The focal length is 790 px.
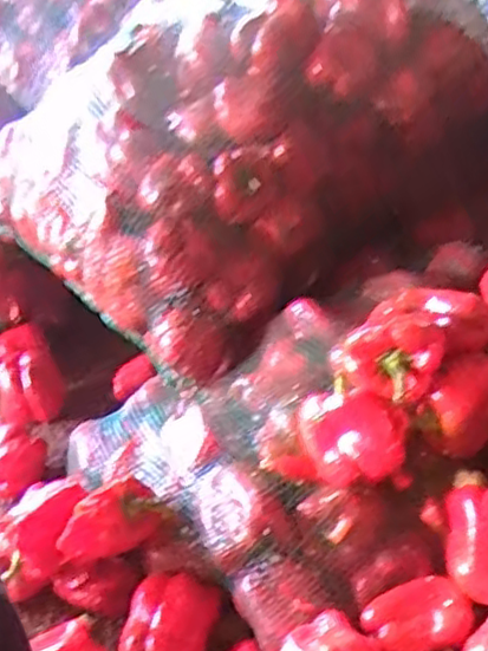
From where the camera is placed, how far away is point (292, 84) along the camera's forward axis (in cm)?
102.1

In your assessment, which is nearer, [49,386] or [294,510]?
[294,510]

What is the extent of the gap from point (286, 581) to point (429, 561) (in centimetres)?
14.8

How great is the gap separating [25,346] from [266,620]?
2.059ft

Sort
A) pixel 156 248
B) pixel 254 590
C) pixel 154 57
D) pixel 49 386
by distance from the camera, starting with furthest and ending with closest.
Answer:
1. pixel 49 386
2. pixel 154 57
3. pixel 156 248
4. pixel 254 590

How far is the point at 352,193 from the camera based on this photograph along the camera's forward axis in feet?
3.393

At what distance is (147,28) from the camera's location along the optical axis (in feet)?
3.491

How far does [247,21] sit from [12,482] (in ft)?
2.145

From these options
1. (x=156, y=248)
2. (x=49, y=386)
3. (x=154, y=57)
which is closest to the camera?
(x=156, y=248)

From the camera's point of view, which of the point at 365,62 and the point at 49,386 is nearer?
the point at 365,62

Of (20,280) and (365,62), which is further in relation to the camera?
(20,280)

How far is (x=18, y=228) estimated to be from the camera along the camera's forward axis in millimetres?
1132

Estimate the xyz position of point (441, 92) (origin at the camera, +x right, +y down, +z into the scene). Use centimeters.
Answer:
(28.2, -33.0, 114.1)

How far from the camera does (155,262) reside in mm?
972

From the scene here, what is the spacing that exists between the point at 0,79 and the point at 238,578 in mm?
1141

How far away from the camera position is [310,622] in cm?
72.6

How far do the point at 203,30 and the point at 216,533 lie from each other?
2.077ft

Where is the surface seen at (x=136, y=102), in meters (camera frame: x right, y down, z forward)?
(-0.132, -0.275, 1.023)

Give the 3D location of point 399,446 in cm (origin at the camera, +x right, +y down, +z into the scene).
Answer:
(15.6, 12.1, 77.7)

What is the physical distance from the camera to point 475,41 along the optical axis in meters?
1.138

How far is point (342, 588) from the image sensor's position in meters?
0.772

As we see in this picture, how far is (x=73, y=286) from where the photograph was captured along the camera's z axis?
1.092 meters

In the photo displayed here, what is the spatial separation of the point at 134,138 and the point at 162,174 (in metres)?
0.066
